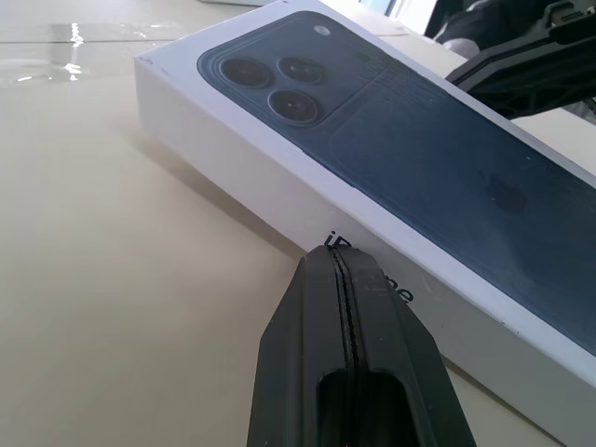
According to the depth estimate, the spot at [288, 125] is 10.3cm from the camera.
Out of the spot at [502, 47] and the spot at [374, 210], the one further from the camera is the spot at [502, 47].
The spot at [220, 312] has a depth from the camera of 9.6cm.
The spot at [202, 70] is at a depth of 10.6cm.
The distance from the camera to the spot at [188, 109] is 10.0cm.
